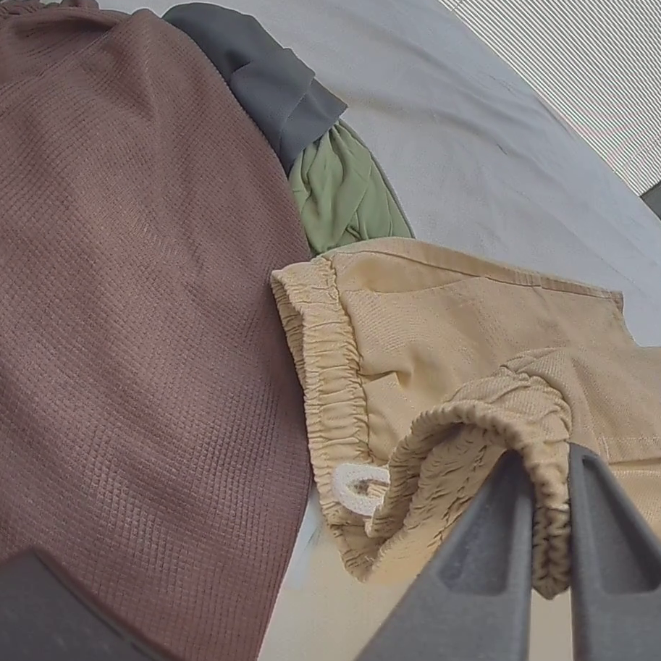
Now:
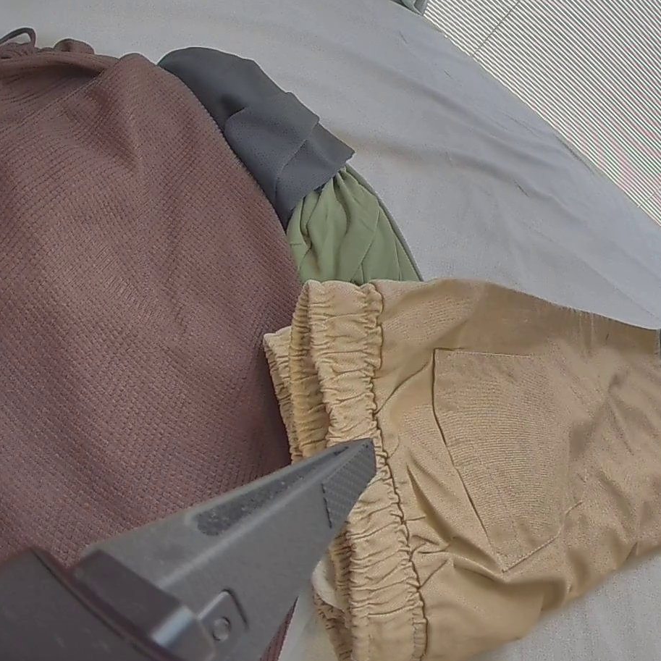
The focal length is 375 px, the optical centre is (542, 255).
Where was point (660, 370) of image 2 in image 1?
[623, 330]
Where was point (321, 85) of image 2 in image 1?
[312, 39]
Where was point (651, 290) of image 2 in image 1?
[621, 251]
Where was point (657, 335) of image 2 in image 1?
[620, 298]
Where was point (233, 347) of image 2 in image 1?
[245, 282]
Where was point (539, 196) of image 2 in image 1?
[517, 155]
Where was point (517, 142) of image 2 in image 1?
[498, 101]
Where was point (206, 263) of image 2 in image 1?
[219, 207]
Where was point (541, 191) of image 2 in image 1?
[520, 150]
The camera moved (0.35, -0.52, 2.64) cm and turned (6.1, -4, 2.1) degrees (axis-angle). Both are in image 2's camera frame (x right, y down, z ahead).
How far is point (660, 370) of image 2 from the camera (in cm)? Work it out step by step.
Same point in image 1: (623, 330)
Lens distortion: small
Without the rotation = (623, 330) rotated by (-6.1, 4, -2.1) degrees = (657, 371)
Parallax in x = 657 − 660 = -3 px, too small to triangulate
Depth ≈ 49.5 cm
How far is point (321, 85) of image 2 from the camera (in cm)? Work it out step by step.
Same point in image 1: (312, 39)
Lens distortion: too large to triangulate
Depth ≈ 33.3 cm
